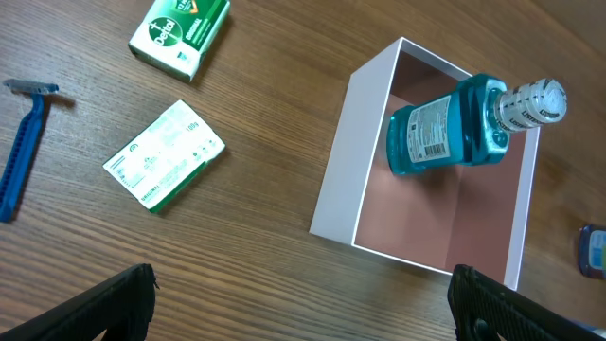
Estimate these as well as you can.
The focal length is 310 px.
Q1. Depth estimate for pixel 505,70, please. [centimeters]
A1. 45.1 cm

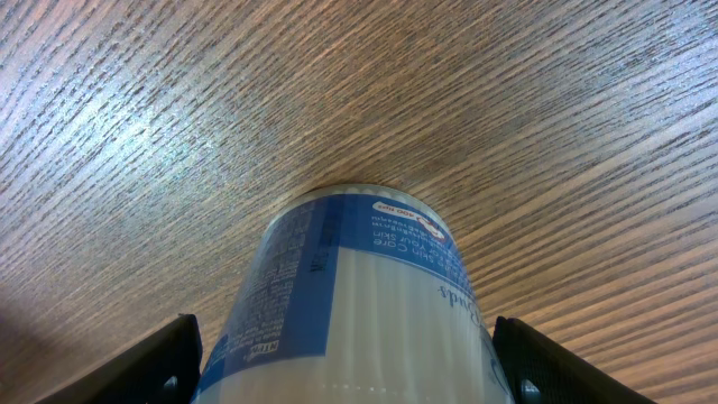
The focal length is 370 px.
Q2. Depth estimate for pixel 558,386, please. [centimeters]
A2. 6.7 cm

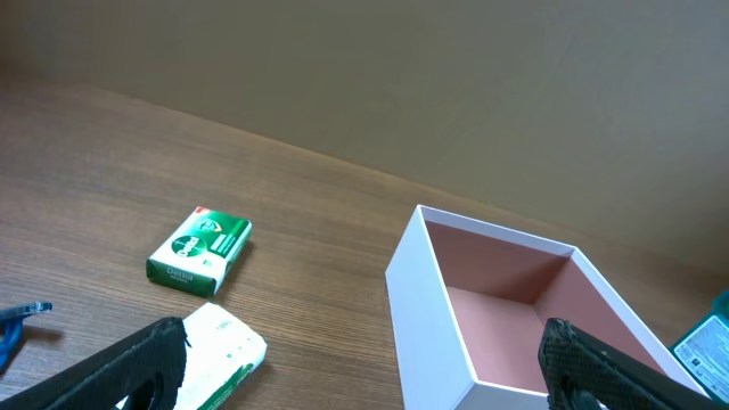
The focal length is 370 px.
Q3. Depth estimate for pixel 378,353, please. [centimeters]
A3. 31.0 cm

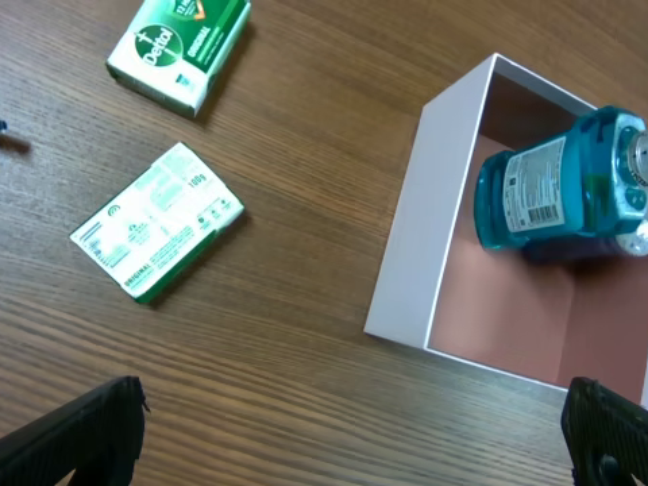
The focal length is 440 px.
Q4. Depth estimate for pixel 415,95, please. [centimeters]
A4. 35.3 cm

